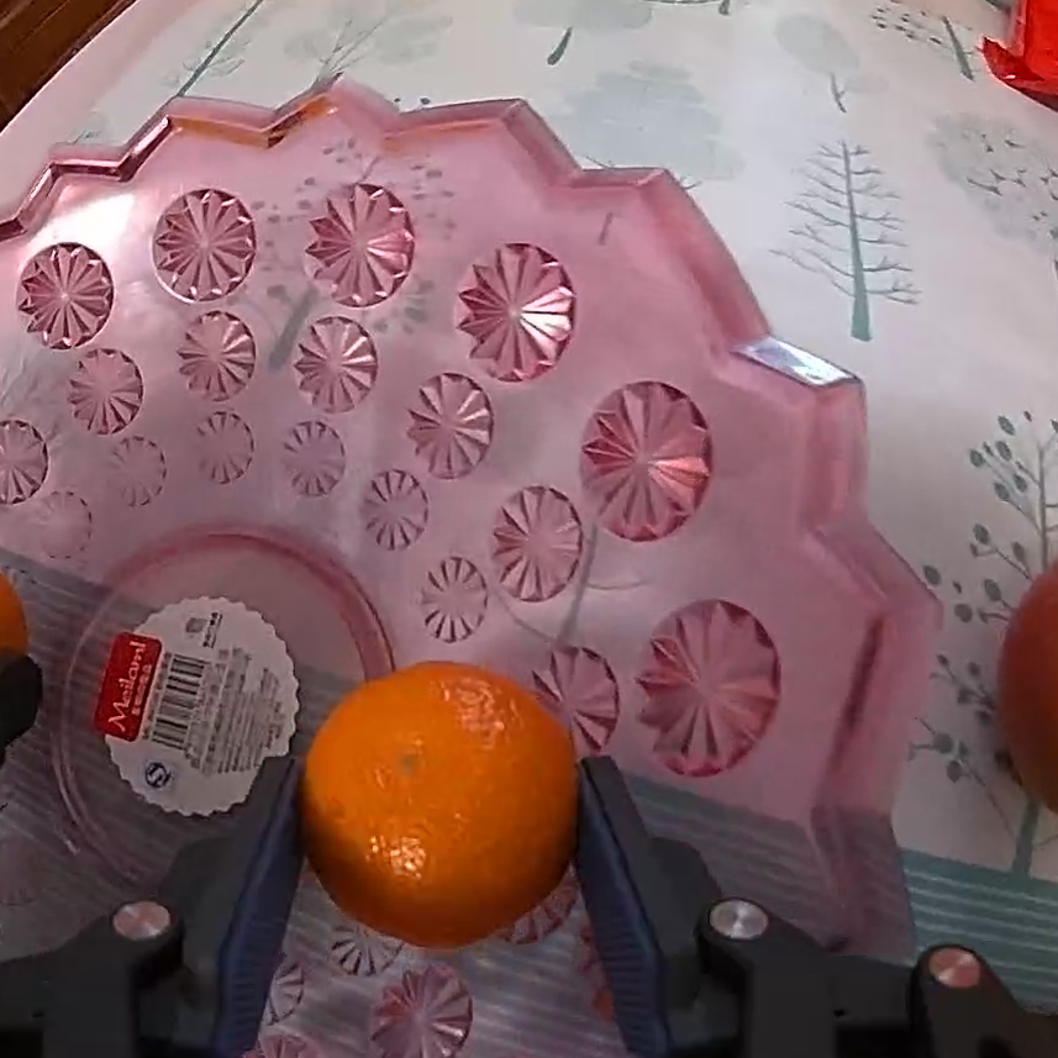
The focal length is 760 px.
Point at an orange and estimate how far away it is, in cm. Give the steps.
Location: (436, 774)
Endpoints: (301, 804), (575, 804)
Apparent span = 575 − 301 = 274 px
Physical span ≈ 4.0 cm
Depth = focal length × physical span / apparent span = 760 × 4.0 / 274 = 11.1 cm
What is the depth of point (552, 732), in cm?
11.1
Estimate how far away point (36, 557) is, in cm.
19.2
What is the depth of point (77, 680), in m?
0.18
